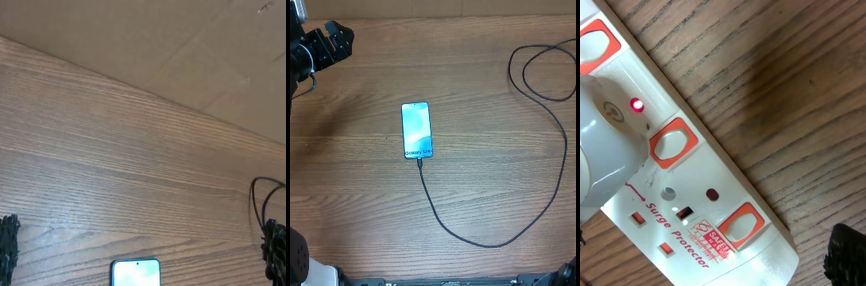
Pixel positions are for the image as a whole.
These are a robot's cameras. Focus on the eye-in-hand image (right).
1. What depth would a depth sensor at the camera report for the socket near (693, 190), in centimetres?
It's 12.4cm away.
